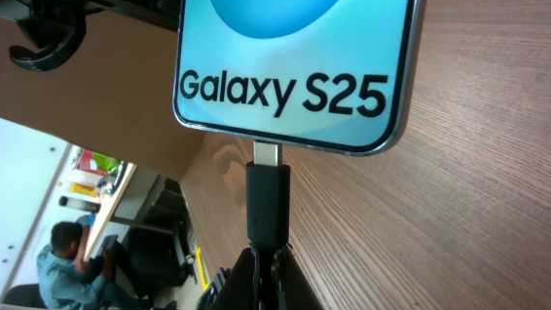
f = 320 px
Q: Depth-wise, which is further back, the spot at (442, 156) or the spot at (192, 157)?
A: The spot at (192, 157) is further away.
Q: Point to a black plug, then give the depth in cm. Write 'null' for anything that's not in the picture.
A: (266, 206), 8.8 centimeters
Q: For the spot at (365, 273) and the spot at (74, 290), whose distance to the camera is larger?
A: I think the spot at (74, 290).
